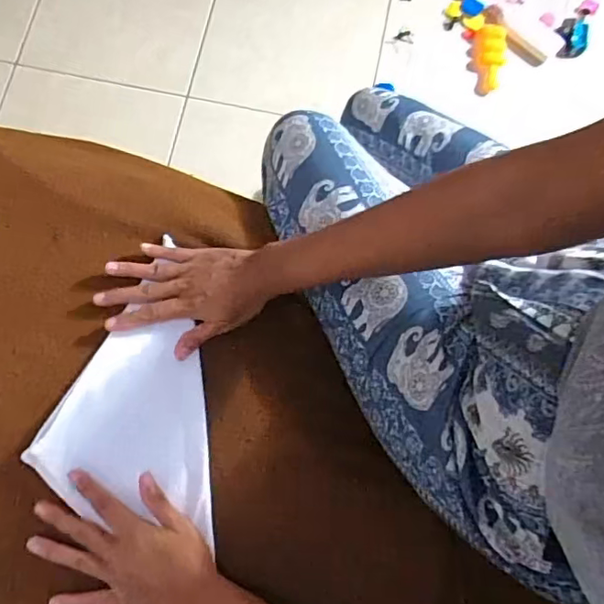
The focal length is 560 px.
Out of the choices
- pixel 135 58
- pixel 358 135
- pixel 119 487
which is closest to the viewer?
pixel 119 487

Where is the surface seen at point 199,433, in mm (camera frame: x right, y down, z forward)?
(-94, 120, 508)

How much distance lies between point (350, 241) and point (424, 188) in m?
0.075

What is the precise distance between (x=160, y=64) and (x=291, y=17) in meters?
0.317

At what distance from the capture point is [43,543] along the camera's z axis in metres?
0.458

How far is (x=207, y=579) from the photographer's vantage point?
455mm

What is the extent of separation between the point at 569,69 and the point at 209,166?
86.0 cm

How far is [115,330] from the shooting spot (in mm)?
522

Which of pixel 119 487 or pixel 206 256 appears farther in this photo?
pixel 206 256

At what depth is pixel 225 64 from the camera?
48.53 inches

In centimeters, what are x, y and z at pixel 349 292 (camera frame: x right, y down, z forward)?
(4.4, -0.9, 52.8)

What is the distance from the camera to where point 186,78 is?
124.1 centimetres

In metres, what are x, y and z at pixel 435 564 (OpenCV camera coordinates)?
(0.113, 0.222, 0.490)

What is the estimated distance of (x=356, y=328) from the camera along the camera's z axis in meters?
0.530

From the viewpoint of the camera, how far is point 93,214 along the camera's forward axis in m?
0.551

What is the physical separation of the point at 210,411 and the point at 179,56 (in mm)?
1017

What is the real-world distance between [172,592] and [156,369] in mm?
185

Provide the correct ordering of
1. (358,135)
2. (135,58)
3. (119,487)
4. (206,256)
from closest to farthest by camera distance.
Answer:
1. (119,487)
2. (206,256)
3. (358,135)
4. (135,58)

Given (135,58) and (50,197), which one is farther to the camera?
(135,58)

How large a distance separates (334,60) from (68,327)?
991 millimetres

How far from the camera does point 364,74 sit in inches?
50.68

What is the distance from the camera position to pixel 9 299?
521mm
